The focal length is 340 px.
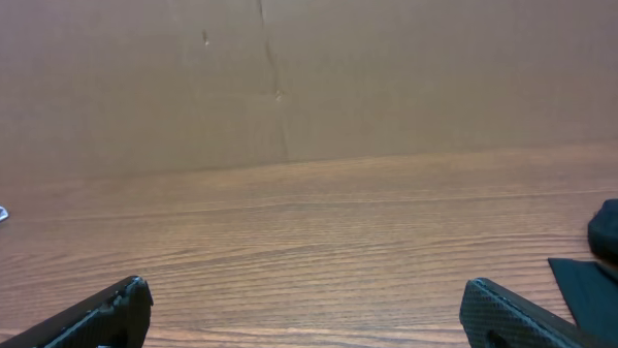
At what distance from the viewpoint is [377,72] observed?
55.4cm

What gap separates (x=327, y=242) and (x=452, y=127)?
33.0cm

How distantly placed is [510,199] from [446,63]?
0.776ft

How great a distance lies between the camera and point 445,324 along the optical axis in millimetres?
291

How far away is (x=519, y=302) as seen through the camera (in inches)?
2.95

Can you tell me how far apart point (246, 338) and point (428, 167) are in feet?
1.303

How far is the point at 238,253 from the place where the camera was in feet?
1.357

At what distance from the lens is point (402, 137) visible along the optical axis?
0.603m

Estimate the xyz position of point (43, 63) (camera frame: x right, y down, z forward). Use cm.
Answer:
(-47.3, -19.7, 58.4)

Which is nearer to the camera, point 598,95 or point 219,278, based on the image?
point 219,278

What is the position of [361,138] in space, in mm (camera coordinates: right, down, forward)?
(96, -64, 610)

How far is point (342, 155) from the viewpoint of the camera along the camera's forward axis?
629mm

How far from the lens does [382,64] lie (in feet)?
1.796

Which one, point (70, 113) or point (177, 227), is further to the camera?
point (70, 113)

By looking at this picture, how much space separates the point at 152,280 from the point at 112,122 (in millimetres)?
382

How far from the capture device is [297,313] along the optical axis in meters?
0.321

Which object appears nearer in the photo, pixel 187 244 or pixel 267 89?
pixel 187 244

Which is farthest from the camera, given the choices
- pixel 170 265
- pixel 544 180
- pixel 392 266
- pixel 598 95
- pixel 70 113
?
pixel 70 113

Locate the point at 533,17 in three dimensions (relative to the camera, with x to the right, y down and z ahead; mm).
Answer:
(337, -235, 499)

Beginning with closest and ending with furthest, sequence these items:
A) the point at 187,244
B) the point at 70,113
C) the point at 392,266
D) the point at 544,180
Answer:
1. the point at 392,266
2. the point at 187,244
3. the point at 544,180
4. the point at 70,113

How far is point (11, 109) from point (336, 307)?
2.369 ft

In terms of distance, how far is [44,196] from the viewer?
2.112ft

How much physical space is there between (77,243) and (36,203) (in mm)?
232
